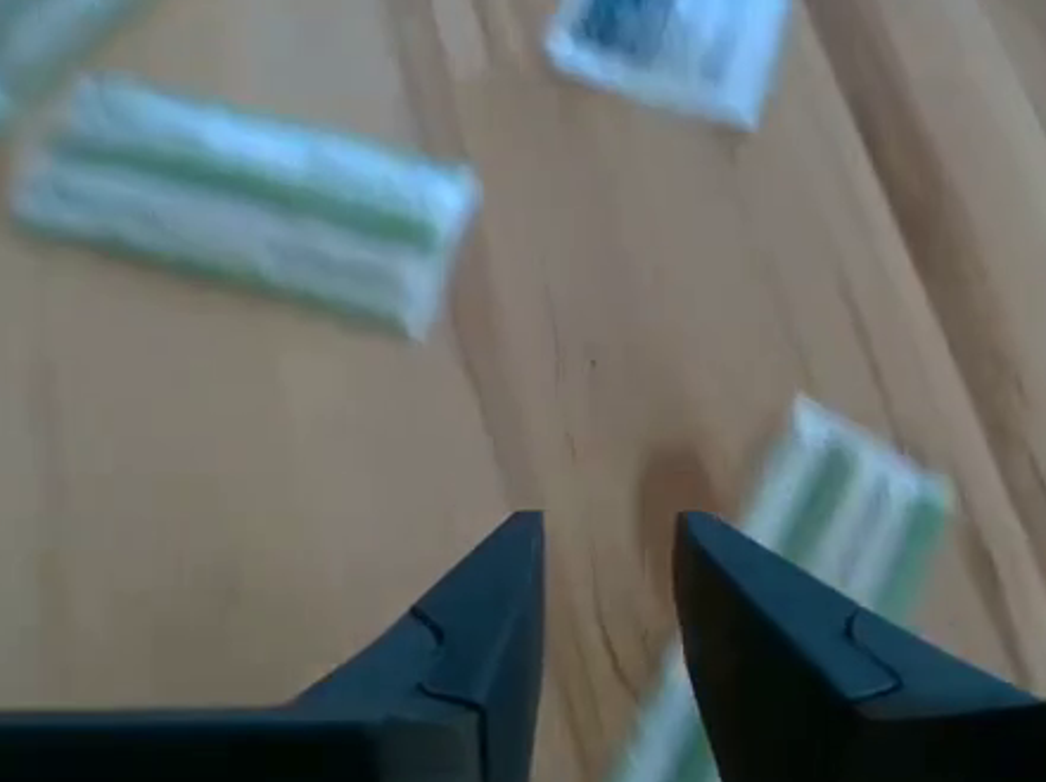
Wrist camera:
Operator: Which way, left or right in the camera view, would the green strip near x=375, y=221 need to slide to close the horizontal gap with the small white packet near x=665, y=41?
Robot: Right
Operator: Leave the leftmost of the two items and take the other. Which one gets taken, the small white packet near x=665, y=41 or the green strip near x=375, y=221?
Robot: The small white packet
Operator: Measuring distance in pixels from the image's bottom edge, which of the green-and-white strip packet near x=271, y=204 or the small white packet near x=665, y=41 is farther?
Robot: The small white packet
